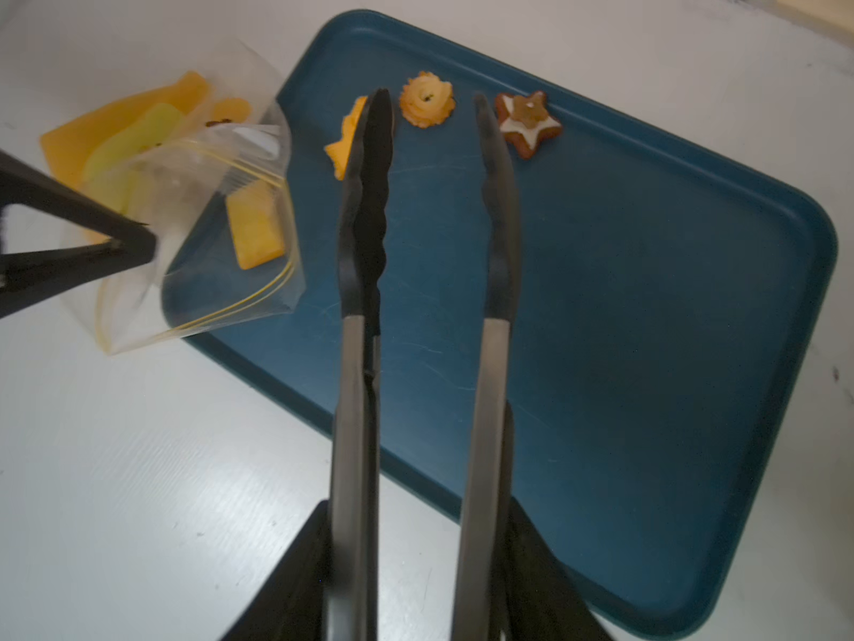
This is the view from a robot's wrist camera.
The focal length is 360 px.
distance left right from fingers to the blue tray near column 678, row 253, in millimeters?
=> right 172mm
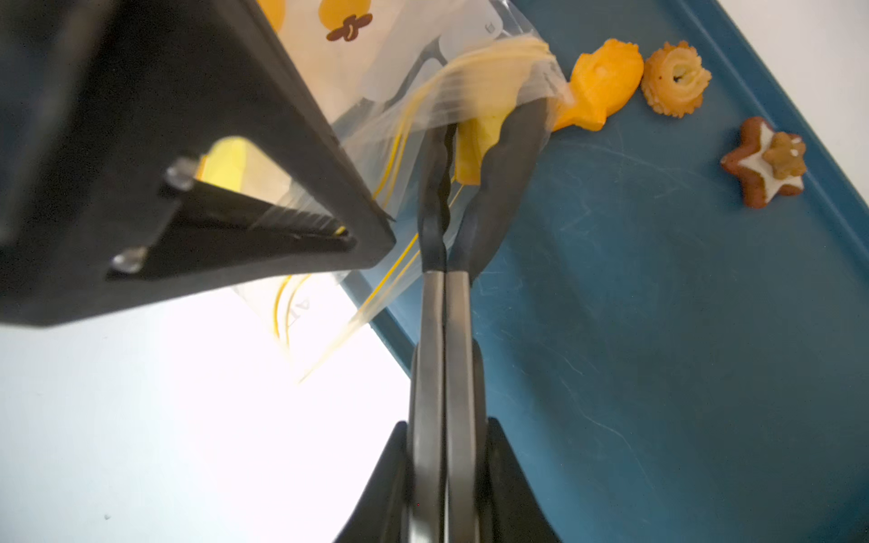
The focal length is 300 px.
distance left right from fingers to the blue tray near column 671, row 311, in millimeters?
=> right 138mm
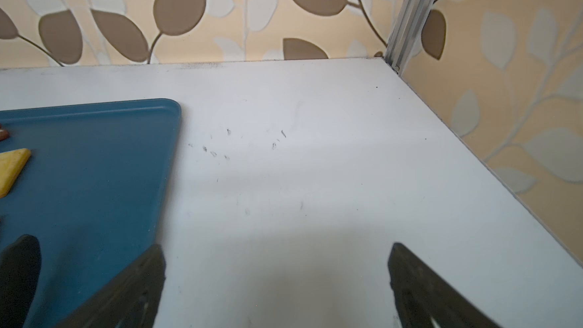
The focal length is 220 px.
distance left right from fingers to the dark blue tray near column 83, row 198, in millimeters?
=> left 185mm
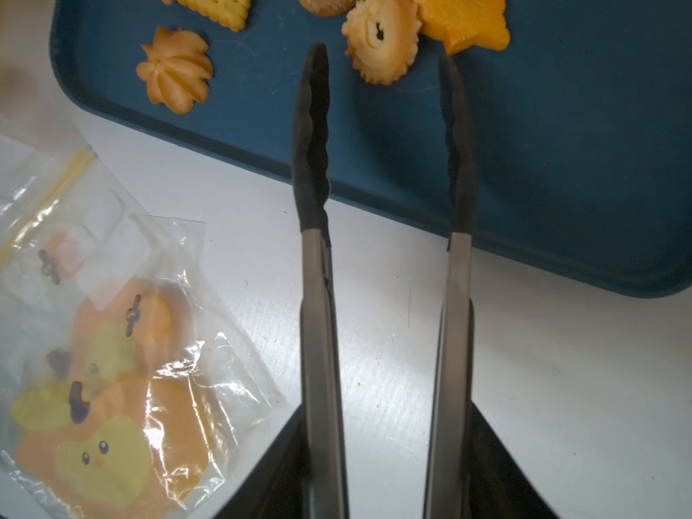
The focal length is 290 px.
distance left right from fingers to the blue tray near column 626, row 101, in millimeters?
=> right 127mm
